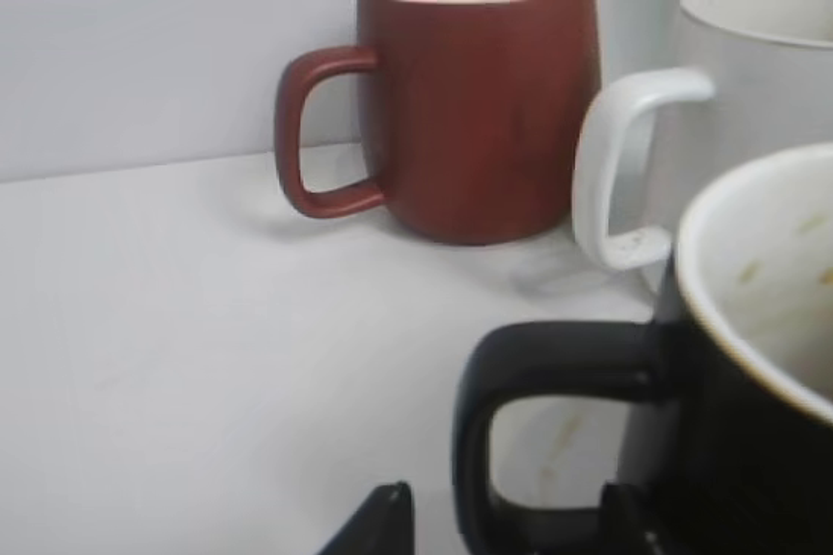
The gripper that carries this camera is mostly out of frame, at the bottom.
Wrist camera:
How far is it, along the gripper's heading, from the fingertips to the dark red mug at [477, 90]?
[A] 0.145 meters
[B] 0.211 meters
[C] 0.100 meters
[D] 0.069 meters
[A]

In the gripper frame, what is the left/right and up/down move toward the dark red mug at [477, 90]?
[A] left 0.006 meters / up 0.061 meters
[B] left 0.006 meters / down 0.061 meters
[A]

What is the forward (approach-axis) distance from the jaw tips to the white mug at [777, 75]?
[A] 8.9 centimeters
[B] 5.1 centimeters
[A]

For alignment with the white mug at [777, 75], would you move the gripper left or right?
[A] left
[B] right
[B]

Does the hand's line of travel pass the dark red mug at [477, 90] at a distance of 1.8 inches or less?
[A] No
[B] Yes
[A]

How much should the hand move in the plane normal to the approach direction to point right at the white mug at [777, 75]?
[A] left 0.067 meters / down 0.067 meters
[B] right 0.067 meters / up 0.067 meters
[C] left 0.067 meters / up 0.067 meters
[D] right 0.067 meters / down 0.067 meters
[B]

